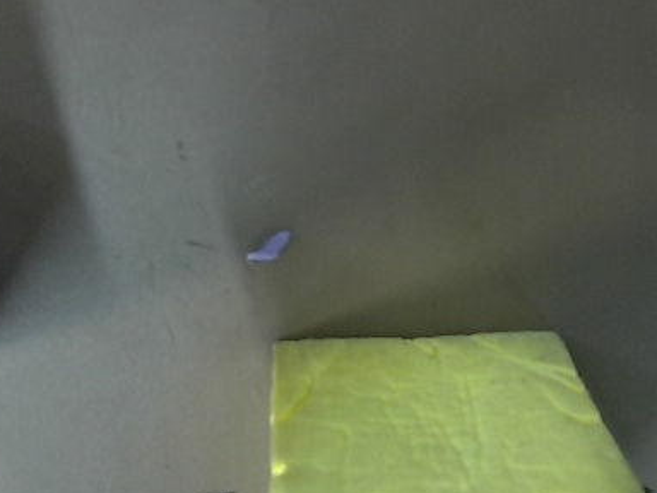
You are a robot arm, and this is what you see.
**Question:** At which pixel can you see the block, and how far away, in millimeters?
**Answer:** x=454, y=488, 120 mm

